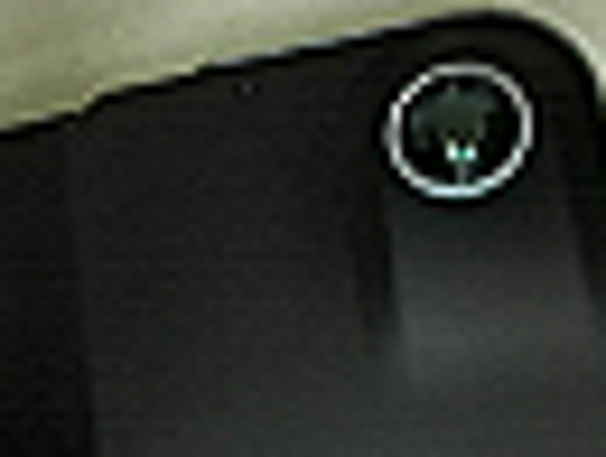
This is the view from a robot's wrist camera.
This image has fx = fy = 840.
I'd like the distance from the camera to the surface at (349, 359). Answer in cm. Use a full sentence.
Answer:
By my estimate, the surface at (349, 359) is 33.8cm from the camera.
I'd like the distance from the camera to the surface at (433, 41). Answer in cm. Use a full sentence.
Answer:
By my estimate, the surface at (433, 41) is 34.6cm from the camera.
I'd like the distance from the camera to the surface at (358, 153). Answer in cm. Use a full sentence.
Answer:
By my estimate, the surface at (358, 153) is 34.7cm from the camera.
